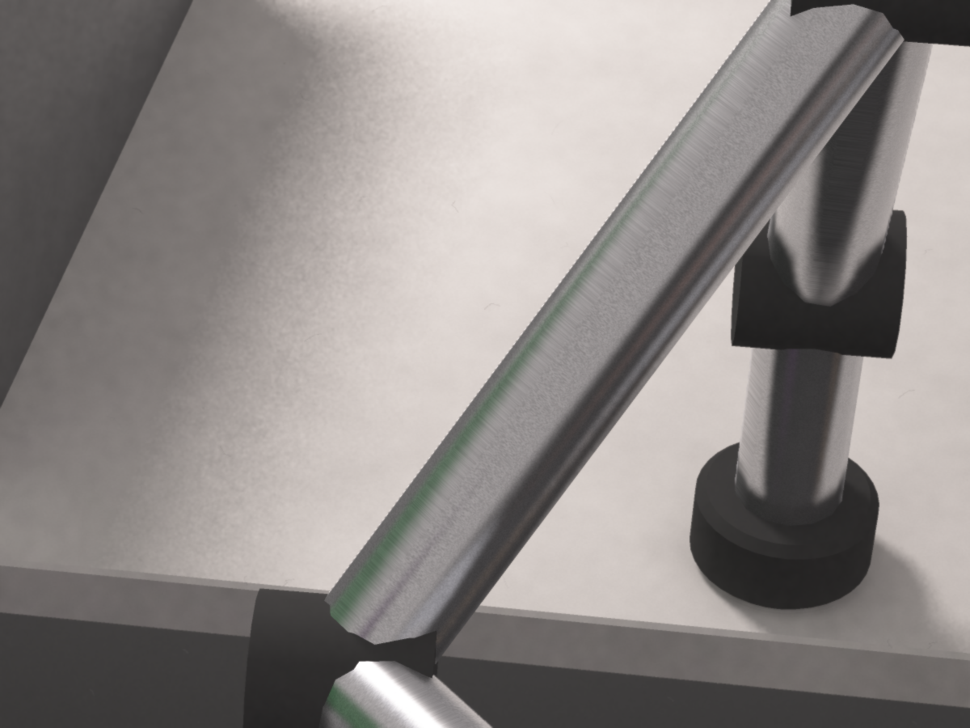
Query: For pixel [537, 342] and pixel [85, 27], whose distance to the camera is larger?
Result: pixel [85, 27]
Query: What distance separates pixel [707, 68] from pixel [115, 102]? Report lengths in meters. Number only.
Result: 0.29
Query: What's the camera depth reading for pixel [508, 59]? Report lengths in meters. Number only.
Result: 1.71
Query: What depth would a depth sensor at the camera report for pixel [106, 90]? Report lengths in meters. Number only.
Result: 1.59
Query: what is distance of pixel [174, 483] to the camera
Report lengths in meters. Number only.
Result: 1.46
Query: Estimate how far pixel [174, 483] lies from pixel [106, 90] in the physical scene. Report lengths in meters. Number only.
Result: 0.22
